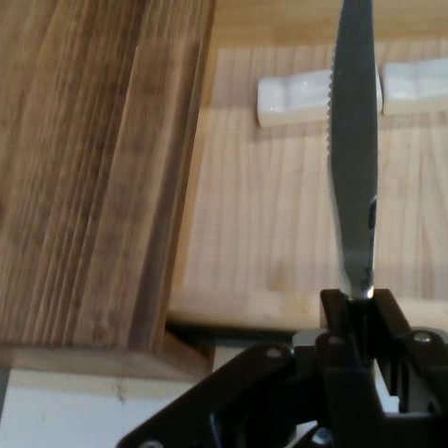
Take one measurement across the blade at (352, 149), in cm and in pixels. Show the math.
Real size: about 1.2 cm
Opposite edges: (330, 149), (376, 149)
Apparent size = 376 - 330 = 46 px
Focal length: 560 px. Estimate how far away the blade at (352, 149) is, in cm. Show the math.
Depth = focal length * real size / apparent size = 560 * 1.2 / 46 = 14.6 cm
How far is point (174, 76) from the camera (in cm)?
40.0
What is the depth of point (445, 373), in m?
0.113
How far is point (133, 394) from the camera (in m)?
0.450
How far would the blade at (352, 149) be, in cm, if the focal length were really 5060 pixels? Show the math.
Depth = focal length * real size / apparent size = 5060 * 1.2 / 46 = 132.0 cm
